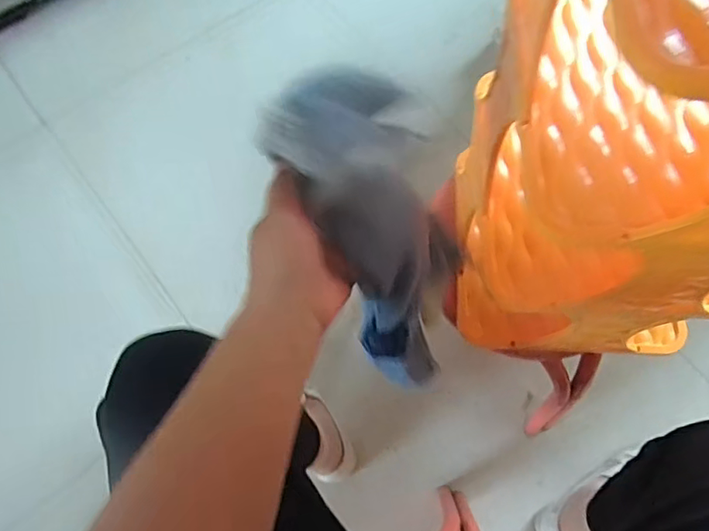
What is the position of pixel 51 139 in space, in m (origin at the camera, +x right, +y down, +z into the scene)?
(-0.563, -0.235, 1.055)

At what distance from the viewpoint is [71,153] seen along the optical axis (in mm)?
1043

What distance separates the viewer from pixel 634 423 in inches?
33.03

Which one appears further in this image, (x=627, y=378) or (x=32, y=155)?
(x=32, y=155)

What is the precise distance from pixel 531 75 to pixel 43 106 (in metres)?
1.018

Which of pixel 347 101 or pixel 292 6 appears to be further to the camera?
pixel 292 6

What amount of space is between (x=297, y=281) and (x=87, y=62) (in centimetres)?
95.0

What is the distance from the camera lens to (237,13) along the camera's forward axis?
112.1 cm

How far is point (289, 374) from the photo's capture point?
336 mm

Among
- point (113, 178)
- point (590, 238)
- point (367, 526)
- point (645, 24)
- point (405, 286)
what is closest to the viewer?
point (645, 24)

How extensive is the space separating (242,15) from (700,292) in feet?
3.331

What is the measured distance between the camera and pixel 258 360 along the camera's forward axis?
0.326 metres

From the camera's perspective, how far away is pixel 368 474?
2.628 ft

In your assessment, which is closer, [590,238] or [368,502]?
[590,238]

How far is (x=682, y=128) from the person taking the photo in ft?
1.209

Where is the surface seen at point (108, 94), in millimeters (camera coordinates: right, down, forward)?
(-460, -320, 1054)

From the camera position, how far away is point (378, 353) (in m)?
0.422

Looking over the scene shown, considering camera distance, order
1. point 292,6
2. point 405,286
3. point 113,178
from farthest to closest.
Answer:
1. point 292,6
2. point 113,178
3. point 405,286

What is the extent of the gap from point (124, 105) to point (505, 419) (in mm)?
878

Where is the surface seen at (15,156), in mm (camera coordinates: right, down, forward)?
(-633, -204, 1067)

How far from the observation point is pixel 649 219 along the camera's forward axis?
1.106 ft

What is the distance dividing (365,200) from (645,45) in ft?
0.625

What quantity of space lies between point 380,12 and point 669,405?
0.934 metres
